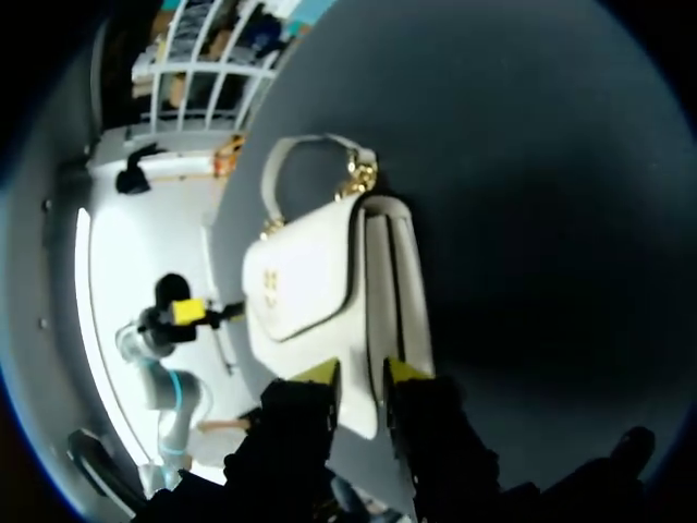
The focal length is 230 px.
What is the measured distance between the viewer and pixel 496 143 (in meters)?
0.09

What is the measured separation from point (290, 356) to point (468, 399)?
0.13m

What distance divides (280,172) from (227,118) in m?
3.81

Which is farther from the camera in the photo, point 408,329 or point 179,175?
point 179,175

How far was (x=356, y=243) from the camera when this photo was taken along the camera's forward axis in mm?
116

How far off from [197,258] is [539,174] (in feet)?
9.37

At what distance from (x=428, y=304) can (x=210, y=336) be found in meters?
2.61

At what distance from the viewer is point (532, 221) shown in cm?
8.4

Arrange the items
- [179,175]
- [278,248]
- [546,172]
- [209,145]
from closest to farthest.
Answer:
[546,172] < [278,248] < [179,175] < [209,145]

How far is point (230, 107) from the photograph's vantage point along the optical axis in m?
2.52

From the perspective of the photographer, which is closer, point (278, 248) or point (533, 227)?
point (533, 227)

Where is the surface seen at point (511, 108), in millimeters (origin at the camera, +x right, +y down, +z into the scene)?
(76, -82, 76)

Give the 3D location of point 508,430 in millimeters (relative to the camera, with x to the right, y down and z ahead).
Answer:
(92, 100, 97)

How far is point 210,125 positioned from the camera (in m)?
2.40

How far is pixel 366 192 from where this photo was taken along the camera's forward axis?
0.12 metres

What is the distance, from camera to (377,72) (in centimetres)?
12.9

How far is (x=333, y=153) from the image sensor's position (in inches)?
7.05

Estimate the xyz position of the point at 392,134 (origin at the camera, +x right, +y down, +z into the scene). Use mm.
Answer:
(21, -90, 133)

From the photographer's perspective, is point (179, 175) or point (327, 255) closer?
point (327, 255)

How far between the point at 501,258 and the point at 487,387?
7.5cm

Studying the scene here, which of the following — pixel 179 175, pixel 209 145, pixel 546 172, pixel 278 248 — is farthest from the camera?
pixel 209 145

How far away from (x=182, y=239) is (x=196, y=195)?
0.62m

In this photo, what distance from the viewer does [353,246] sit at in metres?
0.12
